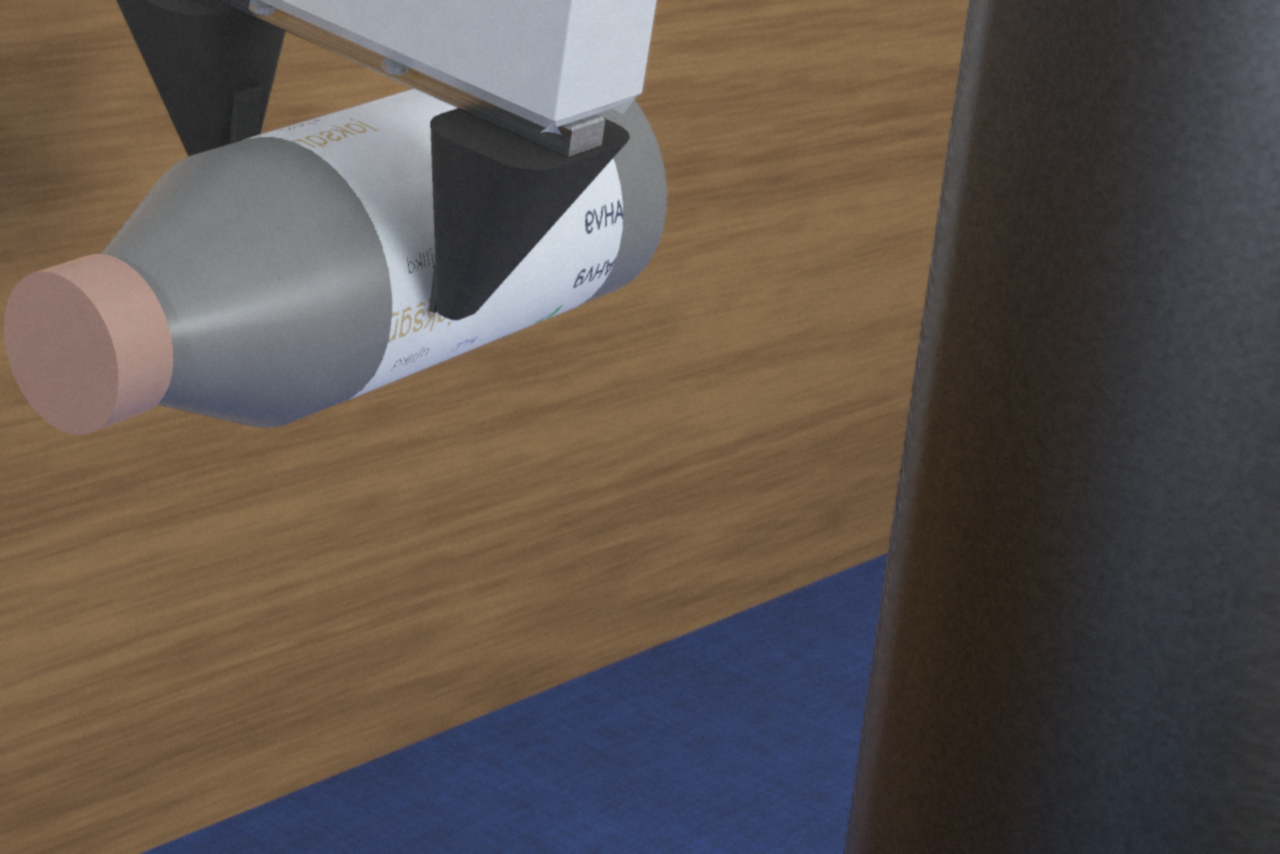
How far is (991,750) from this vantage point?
0.765 ft

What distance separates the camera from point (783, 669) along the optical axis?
1005 mm

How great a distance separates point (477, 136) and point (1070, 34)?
0.963ft

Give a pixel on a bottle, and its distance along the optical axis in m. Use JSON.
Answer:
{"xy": [302, 275], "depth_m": 0.517}

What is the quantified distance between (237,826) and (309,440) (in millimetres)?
119

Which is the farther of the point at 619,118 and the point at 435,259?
the point at 619,118

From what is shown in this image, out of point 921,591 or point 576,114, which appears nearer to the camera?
point 921,591

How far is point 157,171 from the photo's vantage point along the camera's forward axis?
0.723m

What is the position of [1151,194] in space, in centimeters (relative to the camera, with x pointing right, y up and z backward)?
(3.9, 1.8, -21.8)

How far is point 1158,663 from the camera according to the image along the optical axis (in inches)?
8.74

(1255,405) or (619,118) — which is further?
(619,118)

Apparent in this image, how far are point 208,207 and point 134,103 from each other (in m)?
0.201

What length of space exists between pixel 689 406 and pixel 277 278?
0.461 m

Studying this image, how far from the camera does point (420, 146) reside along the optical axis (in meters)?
0.547

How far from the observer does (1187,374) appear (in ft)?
0.715

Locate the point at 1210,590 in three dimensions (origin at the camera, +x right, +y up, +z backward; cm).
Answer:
(4.4, -1.3, -21.9)

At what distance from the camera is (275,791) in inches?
33.66

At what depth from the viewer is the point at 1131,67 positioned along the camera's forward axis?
0.716 ft
